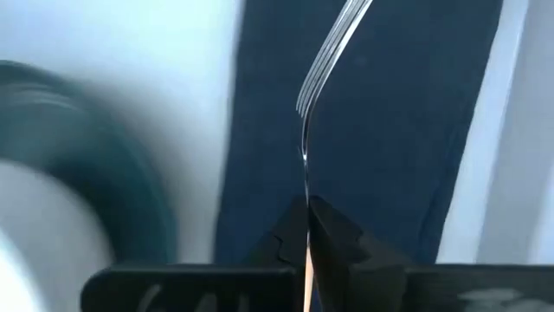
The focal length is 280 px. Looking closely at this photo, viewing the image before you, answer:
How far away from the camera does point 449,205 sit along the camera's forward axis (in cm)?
15.0

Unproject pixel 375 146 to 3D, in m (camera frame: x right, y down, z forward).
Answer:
(0.051, -0.007, 0.148)

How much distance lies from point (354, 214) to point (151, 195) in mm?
124

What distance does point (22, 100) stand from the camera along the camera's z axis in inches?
6.61

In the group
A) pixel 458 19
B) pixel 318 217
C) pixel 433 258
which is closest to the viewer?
pixel 318 217

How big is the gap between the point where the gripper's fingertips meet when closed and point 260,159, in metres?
0.060

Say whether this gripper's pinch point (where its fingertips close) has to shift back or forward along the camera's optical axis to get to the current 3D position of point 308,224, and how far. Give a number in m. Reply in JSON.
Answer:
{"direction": "back", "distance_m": 0.025}

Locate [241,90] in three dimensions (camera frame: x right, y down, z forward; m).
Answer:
(-0.020, -0.038, 0.158)

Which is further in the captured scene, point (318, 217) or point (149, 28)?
point (149, 28)

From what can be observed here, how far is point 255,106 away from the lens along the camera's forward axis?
15.8cm

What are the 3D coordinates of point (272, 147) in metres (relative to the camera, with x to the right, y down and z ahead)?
(-0.004, -0.006, 0.160)

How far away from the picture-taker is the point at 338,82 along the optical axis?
146 mm

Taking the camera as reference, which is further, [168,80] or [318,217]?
[168,80]

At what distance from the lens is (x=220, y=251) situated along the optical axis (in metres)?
0.180

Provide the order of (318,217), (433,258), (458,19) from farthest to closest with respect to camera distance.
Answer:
1. (433,258)
2. (458,19)
3. (318,217)

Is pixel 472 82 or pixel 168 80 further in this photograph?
pixel 168 80

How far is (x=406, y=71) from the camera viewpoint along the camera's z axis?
0.139 metres

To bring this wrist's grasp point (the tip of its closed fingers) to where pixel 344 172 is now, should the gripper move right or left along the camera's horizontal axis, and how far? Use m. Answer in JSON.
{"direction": "right", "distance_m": 0.025}

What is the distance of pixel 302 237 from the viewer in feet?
0.235

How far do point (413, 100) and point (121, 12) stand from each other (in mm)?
172

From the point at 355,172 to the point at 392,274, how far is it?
4.48 inches

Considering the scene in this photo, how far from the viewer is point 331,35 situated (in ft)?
0.468

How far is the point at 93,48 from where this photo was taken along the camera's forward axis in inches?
6.84

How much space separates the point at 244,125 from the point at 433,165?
10.3cm

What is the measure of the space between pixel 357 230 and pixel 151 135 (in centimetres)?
14.9

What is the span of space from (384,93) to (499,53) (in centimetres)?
5.5

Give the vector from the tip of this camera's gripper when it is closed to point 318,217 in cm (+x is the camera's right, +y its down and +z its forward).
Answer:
(0.1, -0.1, -2.4)
